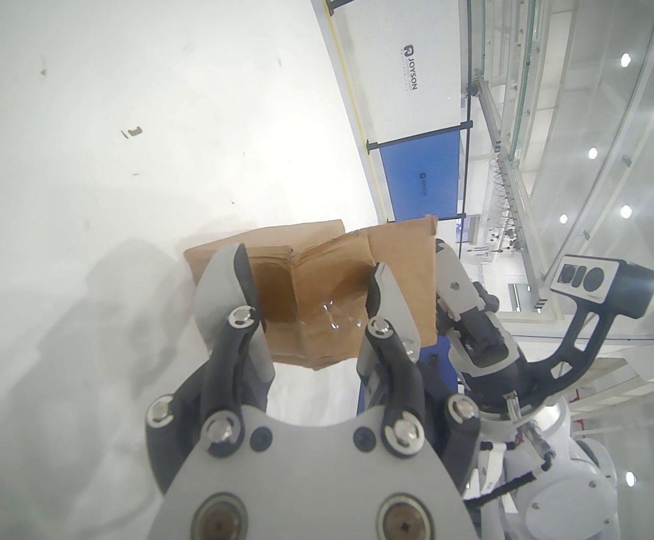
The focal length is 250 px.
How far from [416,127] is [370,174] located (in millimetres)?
774

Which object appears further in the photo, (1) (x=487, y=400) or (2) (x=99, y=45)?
(1) (x=487, y=400)

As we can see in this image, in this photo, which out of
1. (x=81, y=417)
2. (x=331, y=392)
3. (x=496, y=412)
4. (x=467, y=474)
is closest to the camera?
(x=467, y=474)

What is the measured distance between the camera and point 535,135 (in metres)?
4.83

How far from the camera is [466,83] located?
2.42 metres

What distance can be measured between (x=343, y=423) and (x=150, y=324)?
0.13 meters

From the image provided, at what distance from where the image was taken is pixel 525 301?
554.1 centimetres

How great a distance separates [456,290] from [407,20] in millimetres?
3044

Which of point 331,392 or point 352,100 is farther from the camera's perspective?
point 352,100

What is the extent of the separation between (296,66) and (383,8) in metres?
2.79

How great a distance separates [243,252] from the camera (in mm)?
114

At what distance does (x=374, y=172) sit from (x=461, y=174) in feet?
3.79

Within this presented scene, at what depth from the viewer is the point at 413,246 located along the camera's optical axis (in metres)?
0.14

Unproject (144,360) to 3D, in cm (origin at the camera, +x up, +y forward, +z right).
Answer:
(-5.1, 13.3, -9.7)

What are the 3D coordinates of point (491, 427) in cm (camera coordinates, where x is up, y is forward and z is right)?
(-12.4, 18.2, 13.6)

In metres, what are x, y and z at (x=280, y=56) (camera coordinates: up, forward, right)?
(0.237, 0.262, -0.042)

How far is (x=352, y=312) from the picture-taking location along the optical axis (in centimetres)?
13.3

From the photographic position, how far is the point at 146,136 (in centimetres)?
13.6

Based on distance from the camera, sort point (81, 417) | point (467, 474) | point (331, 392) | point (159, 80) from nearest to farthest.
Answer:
point (467, 474) < point (81, 417) < point (159, 80) < point (331, 392)

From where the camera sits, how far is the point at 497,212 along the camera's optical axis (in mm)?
5647

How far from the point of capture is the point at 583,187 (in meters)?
4.23

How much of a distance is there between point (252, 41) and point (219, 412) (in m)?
0.30
